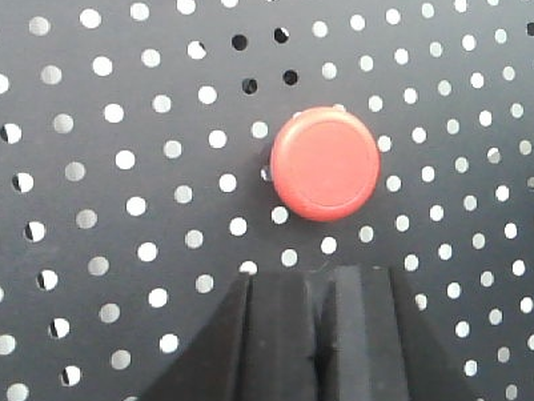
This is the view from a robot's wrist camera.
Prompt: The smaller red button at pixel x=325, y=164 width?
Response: 39 millimeters.

